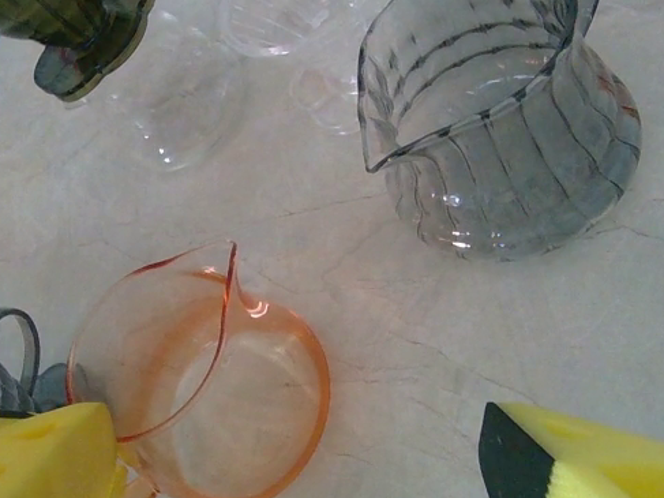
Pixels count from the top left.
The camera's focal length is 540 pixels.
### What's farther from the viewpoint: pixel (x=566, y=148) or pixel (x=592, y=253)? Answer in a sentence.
Of pixel (x=566, y=148) and pixel (x=592, y=253), the one farther from the camera is pixel (x=592, y=253).

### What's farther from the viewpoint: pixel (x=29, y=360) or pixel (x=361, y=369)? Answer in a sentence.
Of pixel (x=29, y=360) and pixel (x=361, y=369), the one farther from the camera is pixel (x=29, y=360).

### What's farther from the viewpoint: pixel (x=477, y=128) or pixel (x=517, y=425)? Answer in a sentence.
Of pixel (x=477, y=128) and pixel (x=517, y=425), the one farther from the camera is pixel (x=477, y=128).

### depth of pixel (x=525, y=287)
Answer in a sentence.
From the lens, pixel (x=525, y=287) is about 24 cm away.

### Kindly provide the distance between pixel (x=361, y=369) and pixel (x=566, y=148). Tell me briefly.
Straight-line distance, pixel (x=361, y=369) to pixel (x=566, y=148): 13 cm.

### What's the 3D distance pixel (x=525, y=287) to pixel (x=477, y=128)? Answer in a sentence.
Pixel (x=525, y=287) and pixel (x=477, y=128) sit about 9 cm from each other.

